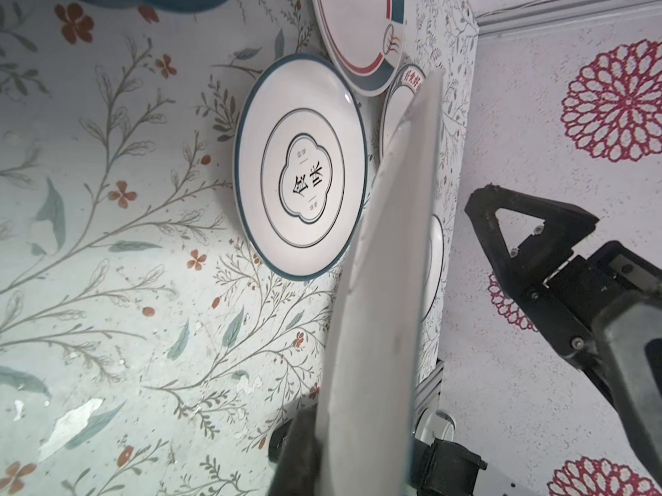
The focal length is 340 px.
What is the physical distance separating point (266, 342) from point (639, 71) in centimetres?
80.7

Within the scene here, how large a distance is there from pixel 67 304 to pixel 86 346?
0.083ft

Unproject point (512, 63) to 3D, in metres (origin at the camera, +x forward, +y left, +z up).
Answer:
(0.730, -0.404, 0.387)

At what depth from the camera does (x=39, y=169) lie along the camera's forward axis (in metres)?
0.157

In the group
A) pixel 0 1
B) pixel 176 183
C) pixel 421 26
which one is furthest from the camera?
pixel 421 26

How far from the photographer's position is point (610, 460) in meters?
0.663

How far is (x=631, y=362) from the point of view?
11.0 cm

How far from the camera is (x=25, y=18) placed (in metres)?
0.144

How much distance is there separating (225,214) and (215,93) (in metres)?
0.079

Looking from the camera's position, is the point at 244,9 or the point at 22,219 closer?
the point at 22,219

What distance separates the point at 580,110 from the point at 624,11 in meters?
0.171

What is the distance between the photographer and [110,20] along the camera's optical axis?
0.557ft

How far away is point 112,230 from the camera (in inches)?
7.36

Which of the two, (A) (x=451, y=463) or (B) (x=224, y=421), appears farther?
(A) (x=451, y=463)

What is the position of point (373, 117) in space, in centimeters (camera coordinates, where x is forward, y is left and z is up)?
(40.1, -5.1, 14.9)

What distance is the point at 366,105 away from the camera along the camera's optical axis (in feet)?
1.263

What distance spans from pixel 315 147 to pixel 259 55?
0.091 m

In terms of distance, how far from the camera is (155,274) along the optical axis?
0.691ft

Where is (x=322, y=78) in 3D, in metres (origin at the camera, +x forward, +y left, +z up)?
(0.297, 0.008, 0.144)

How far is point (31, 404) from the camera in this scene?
170mm

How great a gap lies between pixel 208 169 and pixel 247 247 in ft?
0.220

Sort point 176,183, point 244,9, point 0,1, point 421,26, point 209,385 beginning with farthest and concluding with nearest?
point 421,26, point 209,385, point 244,9, point 176,183, point 0,1

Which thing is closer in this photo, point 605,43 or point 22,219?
point 22,219
